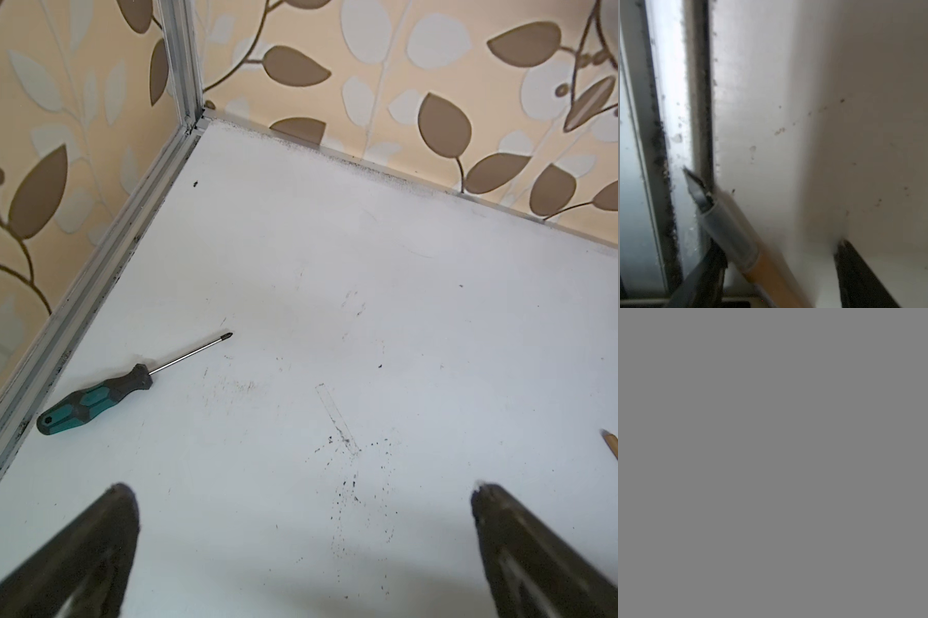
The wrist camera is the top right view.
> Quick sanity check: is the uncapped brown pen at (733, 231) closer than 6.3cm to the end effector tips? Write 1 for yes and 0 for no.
1
